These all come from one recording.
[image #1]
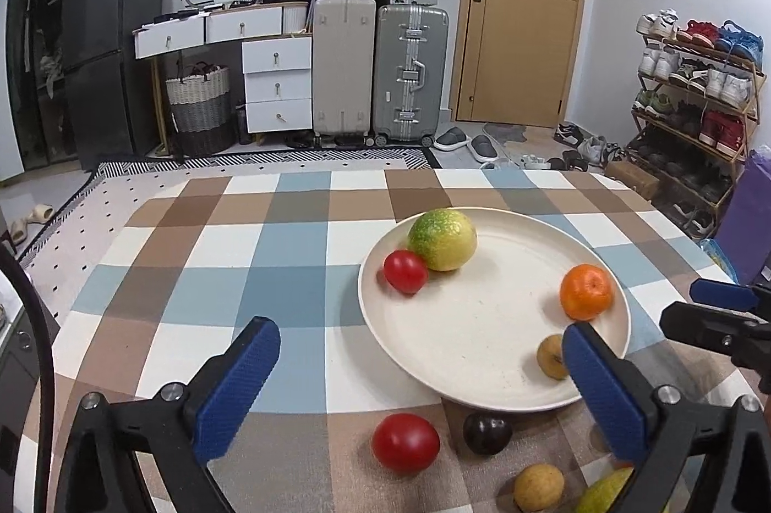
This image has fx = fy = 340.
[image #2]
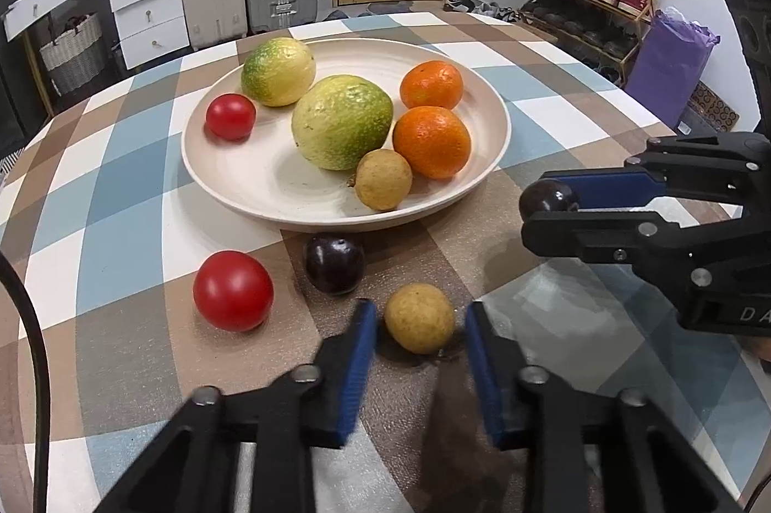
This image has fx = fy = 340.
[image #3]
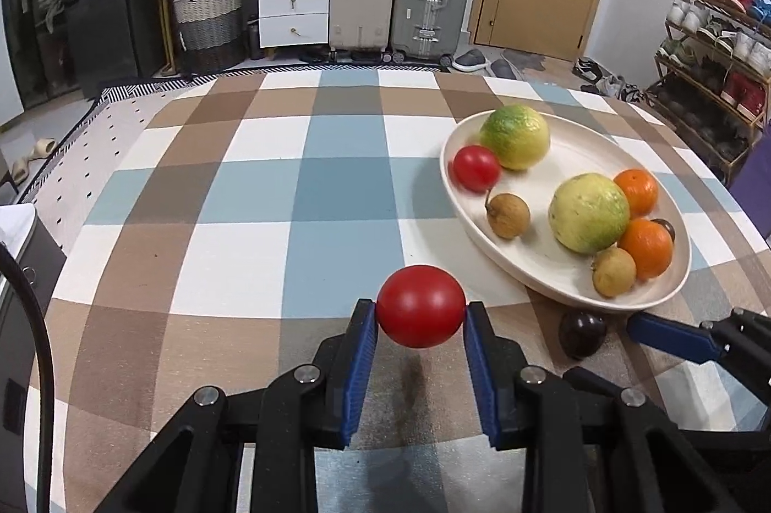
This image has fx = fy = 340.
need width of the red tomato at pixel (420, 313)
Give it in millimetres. 31
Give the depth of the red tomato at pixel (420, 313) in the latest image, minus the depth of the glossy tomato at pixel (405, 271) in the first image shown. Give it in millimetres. -119
